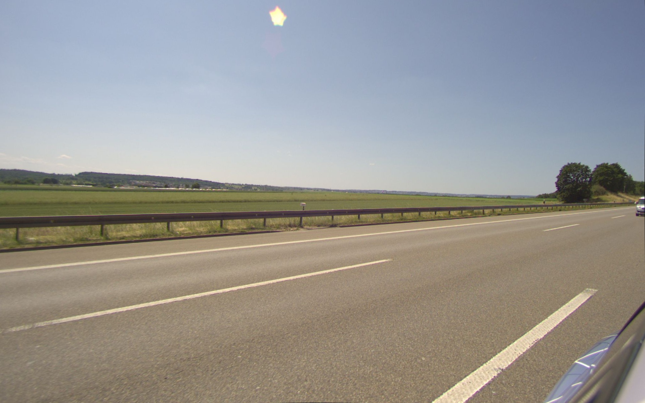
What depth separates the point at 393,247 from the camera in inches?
399

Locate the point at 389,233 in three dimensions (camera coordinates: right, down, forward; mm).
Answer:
(2938, 1409, 13717)

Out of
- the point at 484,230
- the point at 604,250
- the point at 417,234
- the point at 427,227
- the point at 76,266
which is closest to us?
the point at 76,266

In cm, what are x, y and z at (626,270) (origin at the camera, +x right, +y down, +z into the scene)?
(647, 147, 700)

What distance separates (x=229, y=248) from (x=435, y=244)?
634 cm

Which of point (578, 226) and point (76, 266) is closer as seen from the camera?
point (76, 266)

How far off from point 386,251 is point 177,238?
696cm

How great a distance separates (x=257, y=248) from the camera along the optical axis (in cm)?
971

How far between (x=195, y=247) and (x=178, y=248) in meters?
0.47

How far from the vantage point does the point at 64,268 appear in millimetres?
6783

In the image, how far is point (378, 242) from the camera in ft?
35.5

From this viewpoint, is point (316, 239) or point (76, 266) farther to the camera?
point (316, 239)

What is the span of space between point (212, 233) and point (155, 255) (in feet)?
12.9

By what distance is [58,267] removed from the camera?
685 cm

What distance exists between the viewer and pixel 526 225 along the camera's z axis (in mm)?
18574

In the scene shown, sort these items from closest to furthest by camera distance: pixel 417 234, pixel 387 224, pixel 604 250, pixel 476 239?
1. pixel 604 250
2. pixel 476 239
3. pixel 417 234
4. pixel 387 224

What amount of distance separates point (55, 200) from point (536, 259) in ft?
217

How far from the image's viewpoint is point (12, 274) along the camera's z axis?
20.6ft

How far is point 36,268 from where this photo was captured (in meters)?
6.74

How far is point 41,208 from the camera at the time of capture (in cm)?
4359

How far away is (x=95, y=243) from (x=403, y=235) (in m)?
10.5

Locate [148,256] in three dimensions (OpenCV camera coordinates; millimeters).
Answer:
(-4162, 1389, 8188)

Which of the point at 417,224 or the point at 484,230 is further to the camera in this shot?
the point at 417,224
